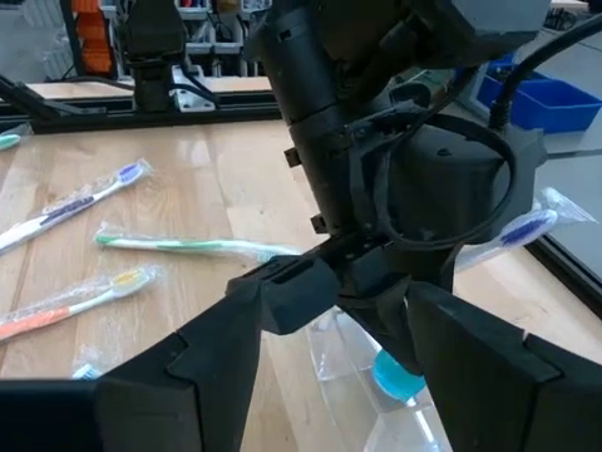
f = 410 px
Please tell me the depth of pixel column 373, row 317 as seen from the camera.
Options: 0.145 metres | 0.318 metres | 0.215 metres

0.215 metres

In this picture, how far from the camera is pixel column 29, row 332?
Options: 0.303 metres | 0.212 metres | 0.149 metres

0.303 metres

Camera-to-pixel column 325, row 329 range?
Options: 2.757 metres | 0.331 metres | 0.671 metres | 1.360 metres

0.331 metres

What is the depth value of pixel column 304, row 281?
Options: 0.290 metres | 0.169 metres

0.169 metres

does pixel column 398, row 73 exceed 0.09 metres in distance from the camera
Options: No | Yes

Yes

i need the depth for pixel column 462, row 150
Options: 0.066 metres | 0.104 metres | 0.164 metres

0.164 metres

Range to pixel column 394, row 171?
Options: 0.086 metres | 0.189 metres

0.189 metres

